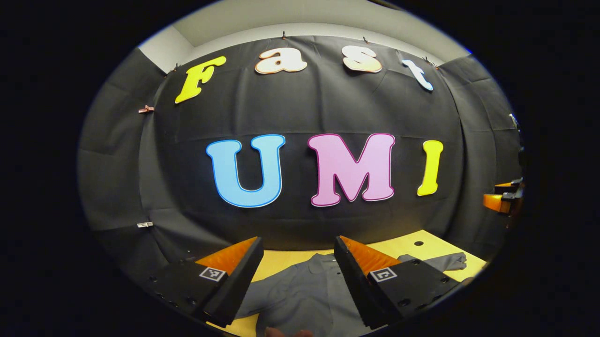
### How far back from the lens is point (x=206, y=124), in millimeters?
534 millimeters

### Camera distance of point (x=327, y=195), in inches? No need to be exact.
22 inches

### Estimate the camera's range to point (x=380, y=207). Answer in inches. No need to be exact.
23 inches

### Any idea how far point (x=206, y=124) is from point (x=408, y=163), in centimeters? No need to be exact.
91 centimeters

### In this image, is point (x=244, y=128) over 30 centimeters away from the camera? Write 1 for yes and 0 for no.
1

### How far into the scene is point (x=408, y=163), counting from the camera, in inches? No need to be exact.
21 inches

